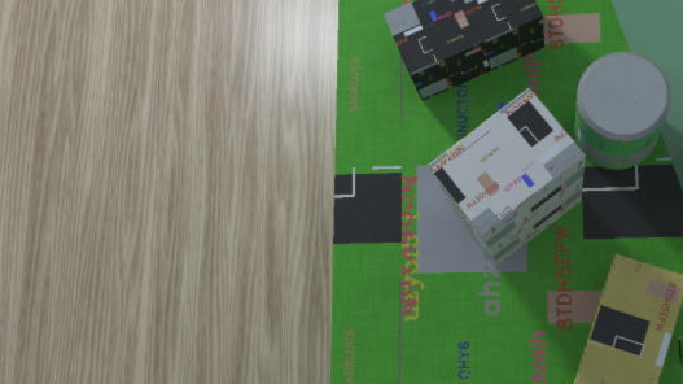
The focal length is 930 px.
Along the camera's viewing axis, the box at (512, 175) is 66cm out.
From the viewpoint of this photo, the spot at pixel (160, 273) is 155cm away.
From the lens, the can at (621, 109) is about 72cm away.
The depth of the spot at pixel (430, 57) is 80cm.
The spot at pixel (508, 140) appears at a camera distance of 67cm.
